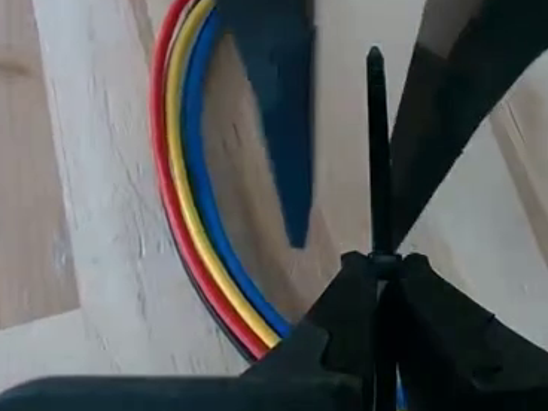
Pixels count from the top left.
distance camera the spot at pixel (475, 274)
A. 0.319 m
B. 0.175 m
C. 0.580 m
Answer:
B
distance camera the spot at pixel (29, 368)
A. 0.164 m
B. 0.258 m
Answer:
A
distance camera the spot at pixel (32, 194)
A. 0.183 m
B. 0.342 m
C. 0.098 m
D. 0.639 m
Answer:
A
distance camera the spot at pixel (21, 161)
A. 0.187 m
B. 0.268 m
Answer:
A
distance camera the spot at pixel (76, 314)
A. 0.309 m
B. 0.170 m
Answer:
B
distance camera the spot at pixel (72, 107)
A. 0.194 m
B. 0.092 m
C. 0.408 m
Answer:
A
